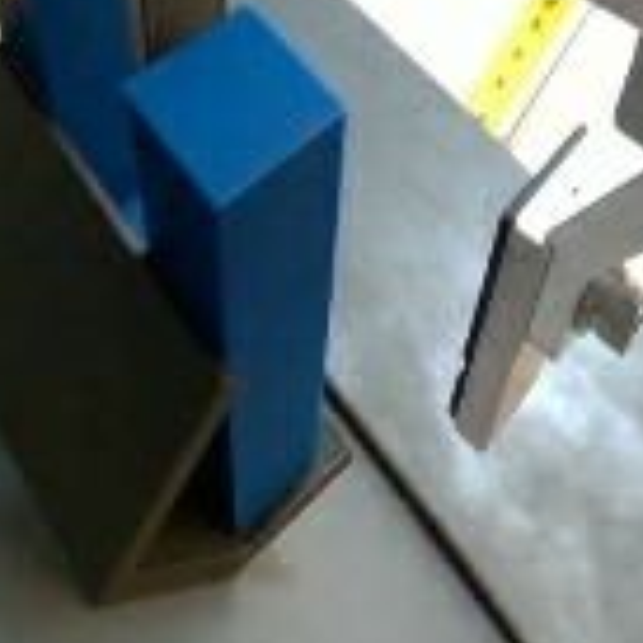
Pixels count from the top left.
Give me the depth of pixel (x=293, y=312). 6.3 in
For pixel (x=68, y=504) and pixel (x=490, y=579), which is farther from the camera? pixel (x=490, y=579)
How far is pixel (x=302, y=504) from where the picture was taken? 8.3 in
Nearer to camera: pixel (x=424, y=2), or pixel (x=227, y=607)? pixel (x=227, y=607)
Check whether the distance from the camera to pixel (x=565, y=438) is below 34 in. yes
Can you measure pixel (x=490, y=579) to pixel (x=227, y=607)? 7.6 in
